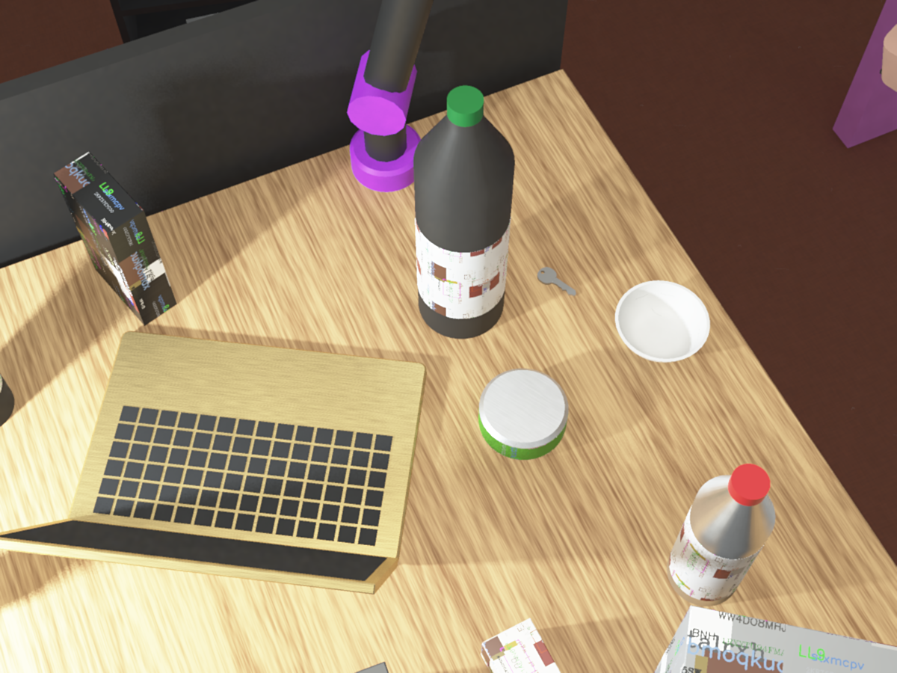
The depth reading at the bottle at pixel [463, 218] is 1.1 metres.
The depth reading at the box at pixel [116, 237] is 1.1 metres.
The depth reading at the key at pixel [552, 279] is 1.3 metres.
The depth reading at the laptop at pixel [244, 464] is 1.2 metres.
